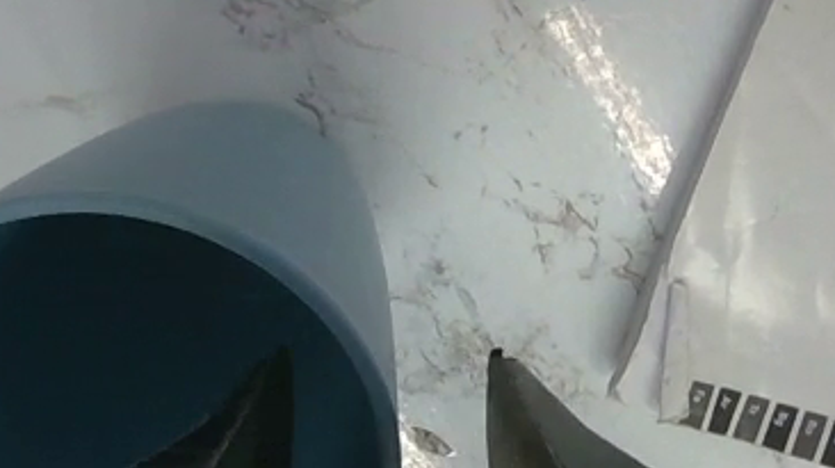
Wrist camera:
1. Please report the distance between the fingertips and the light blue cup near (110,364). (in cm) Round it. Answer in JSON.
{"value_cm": 7}
